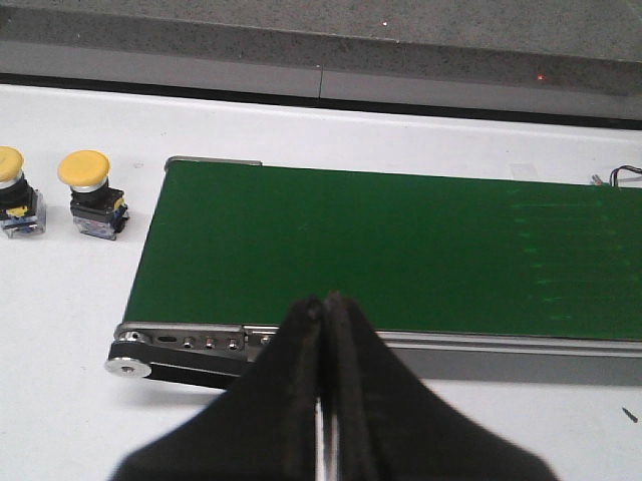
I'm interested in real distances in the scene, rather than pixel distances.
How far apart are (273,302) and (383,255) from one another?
9.0 centimetres

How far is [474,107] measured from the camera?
0.591 metres

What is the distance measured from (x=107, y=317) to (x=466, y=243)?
28.4 centimetres

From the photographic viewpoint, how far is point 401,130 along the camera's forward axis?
0.566 meters

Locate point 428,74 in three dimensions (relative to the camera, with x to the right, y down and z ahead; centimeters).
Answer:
(11.7, -15.8, 54.2)

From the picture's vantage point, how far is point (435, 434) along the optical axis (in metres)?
0.060

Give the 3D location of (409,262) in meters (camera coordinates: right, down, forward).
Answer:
(0.065, 0.032, 0.362)

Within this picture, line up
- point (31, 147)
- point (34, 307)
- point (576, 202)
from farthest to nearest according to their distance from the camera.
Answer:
point (31, 147) > point (576, 202) > point (34, 307)

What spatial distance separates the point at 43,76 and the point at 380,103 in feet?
1.266

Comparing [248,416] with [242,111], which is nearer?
[248,416]

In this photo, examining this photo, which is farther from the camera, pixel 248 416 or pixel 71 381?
pixel 71 381

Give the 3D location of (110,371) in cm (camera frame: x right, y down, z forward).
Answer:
(-13.0, 9.4, 30.5)

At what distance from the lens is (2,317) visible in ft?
1.240

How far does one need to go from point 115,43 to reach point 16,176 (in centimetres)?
20.0

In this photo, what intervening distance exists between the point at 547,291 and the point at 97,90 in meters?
0.516

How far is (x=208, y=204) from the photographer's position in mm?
380

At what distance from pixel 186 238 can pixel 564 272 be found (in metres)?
0.280

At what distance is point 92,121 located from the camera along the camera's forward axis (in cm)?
52.9

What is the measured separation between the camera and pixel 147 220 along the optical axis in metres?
0.452

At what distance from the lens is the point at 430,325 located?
330mm

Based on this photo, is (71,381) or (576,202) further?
(576,202)

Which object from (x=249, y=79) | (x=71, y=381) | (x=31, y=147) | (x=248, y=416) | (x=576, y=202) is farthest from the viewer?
(x=249, y=79)

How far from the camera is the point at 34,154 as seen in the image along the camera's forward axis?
1.611 feet
